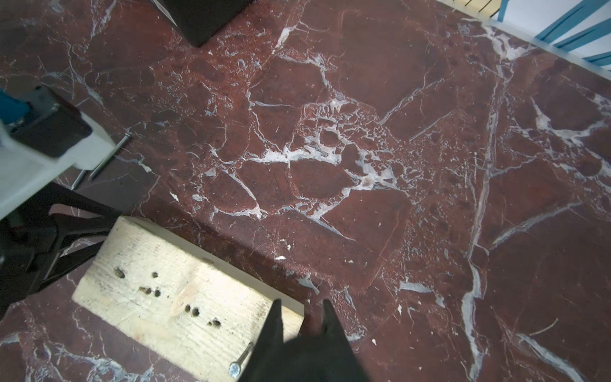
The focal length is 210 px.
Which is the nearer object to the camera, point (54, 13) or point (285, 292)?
point (285, 292)

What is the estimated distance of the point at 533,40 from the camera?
0.963 ft

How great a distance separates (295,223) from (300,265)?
1.68 inches

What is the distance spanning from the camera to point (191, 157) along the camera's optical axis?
0.866 ft

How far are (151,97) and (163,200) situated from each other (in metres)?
0.133

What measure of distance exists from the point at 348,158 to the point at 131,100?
0.291 meters

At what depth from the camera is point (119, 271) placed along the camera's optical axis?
20.0 cm

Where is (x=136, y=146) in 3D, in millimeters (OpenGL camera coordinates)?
(-205, 48, -269)

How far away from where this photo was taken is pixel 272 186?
0.834ft

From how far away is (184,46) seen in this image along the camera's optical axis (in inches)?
11.75

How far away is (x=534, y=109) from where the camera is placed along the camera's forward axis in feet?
0.873

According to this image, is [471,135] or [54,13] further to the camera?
[54,13]

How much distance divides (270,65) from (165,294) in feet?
0.898

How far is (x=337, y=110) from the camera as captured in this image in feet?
0.893

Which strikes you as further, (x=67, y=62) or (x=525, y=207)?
(x=67, y=62)

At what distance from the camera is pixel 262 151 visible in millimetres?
263

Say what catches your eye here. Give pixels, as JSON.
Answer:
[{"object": "nail", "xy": [241, 358]}]

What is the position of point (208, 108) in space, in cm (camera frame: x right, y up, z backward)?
(-11.8, 9.6, -27.7)
